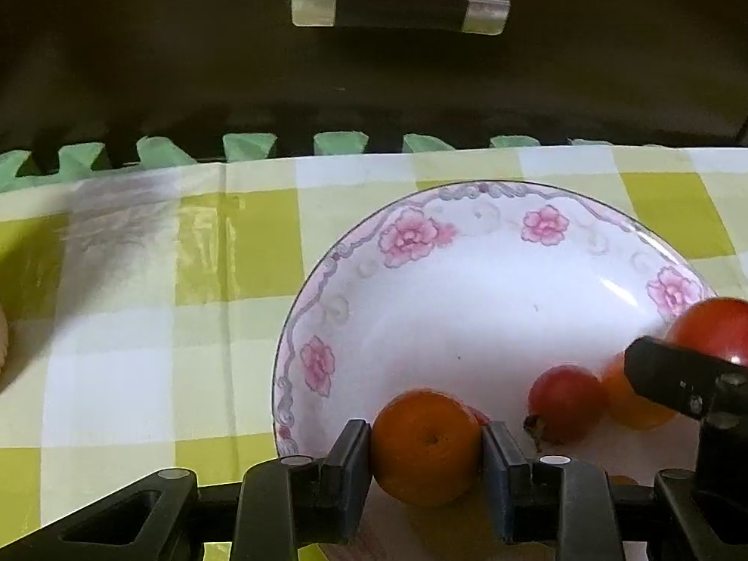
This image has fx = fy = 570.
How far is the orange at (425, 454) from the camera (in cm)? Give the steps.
Actual size ~ 3.1 cm
Edges: (417, 507), (435, 391)
Apparent size = sqrt((435 - 417)**2 + (507 - 391)**2) = 117 px
Distance from the camera = focal length * actual size / apparent size = 570 * 3.1 / 117 = 15.1 cm
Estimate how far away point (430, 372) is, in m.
0.207
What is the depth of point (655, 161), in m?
0.293
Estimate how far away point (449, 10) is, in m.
0.208
